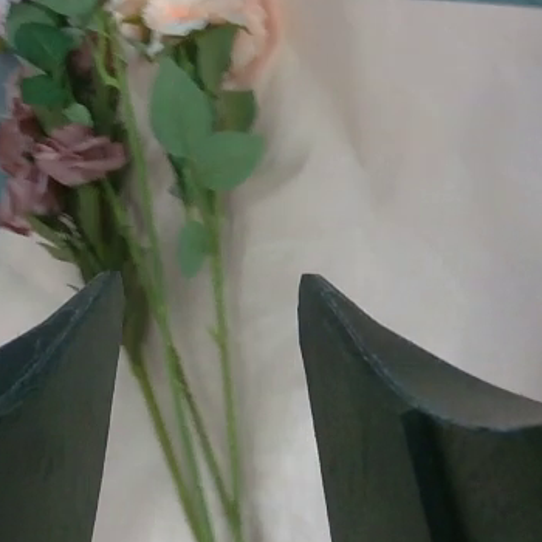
1. Would you say the bouquet at <99, 0> is left or right of the gripper?
left
2. Still short of the bouquet at <99, 0> after the jaws advance 69 cm straight ahead?
No.
